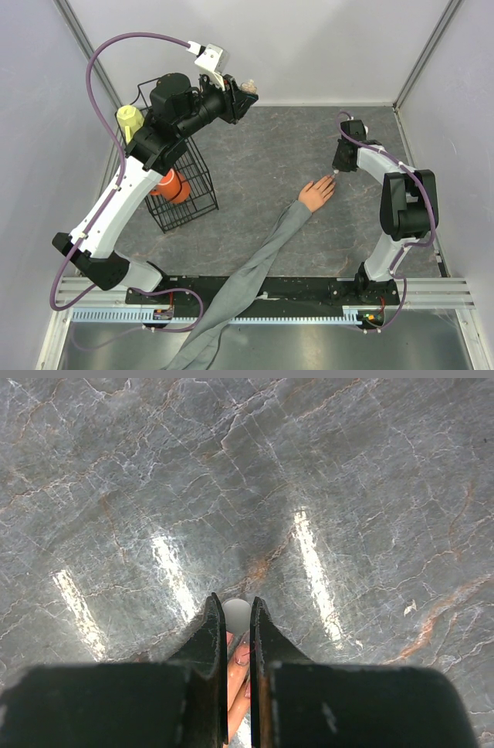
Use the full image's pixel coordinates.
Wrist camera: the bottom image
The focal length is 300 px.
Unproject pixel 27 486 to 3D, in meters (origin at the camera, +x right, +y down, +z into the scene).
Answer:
(-0.130, -0.046, 0.177)

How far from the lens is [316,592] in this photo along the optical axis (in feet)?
0.610

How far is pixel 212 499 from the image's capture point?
173 mm

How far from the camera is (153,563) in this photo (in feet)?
0.613

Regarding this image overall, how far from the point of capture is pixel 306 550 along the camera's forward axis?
17.9 cm

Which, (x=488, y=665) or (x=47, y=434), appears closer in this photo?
(x=47, y=434)

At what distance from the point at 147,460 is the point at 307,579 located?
0.381ft

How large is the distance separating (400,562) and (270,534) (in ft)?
0.257

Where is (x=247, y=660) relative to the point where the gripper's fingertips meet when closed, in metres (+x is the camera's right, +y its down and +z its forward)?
(0.003, 0.040, 0.040)

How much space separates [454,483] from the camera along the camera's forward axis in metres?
0.163

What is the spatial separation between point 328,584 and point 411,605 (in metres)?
0.053

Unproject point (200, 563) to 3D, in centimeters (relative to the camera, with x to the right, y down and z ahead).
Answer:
(-2.8, 0.0, 18.5)

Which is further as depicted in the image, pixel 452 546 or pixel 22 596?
pixel 22 596

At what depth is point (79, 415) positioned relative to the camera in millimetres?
164

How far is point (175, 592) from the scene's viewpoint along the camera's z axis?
192 millimetres

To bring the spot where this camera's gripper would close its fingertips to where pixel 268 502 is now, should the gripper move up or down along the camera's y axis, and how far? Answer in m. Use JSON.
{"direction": "up", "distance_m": 0.056}

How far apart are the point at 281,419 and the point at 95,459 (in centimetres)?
10.6

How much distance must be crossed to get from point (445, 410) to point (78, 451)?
0.198m

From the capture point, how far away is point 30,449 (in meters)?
0.171

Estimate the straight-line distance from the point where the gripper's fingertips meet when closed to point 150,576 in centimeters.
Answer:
7.2

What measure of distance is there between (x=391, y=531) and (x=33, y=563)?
0.725 ft

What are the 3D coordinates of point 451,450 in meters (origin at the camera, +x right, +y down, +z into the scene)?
(0.109, -0.060, 0.158)

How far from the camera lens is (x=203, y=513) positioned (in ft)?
0.577

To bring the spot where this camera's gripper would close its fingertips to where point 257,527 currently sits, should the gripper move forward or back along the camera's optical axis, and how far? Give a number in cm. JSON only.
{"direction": "forward", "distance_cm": 2.7}

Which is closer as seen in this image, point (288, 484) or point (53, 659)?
point (288, 484)
